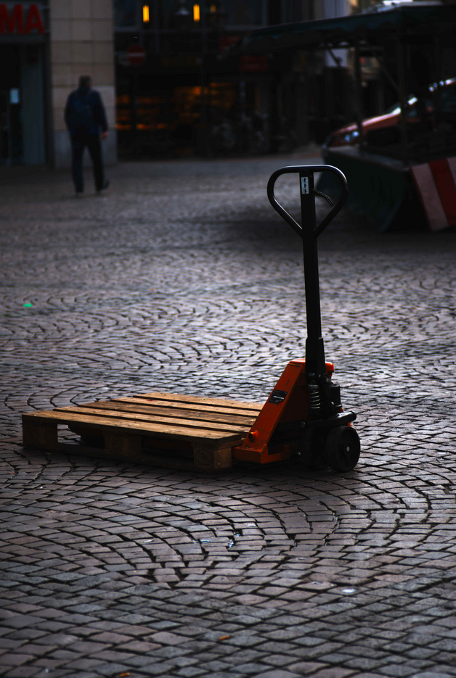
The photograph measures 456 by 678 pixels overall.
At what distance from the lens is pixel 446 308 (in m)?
9.33

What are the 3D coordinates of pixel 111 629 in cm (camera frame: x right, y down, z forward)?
(-37, 92, 354)

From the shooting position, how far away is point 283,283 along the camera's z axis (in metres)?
11.0

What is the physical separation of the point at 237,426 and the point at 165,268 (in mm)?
7065

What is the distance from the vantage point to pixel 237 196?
21462mm

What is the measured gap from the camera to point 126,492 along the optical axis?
4.98 m

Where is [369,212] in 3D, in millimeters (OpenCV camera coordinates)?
(2024, -1810, 16021)

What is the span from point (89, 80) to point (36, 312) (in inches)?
464

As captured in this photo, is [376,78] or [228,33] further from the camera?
[376,78]

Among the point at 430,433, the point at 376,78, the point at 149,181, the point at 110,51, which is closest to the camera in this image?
the point at 430,433

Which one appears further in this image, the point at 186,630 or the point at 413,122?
the point at 413,122

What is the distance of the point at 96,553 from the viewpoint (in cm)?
422

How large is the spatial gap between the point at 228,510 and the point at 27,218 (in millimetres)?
14185

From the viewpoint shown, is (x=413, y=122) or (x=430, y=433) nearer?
(x=430, y=433)

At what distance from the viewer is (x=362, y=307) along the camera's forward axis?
9.58 meters

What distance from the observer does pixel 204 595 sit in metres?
3.80

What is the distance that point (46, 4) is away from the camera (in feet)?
107

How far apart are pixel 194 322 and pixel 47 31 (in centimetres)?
2541

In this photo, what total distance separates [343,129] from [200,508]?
1660 centimetres

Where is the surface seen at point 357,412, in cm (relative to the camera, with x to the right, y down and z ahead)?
(72, 41, 621)

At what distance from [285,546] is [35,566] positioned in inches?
36.8

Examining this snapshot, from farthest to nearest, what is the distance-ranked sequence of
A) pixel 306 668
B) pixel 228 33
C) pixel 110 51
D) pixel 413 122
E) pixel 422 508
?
pixel 228 33 → pixel 110 51 → pixel 413 122 → pixel 422 508 → pixel 306 668

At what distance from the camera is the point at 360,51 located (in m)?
19.4
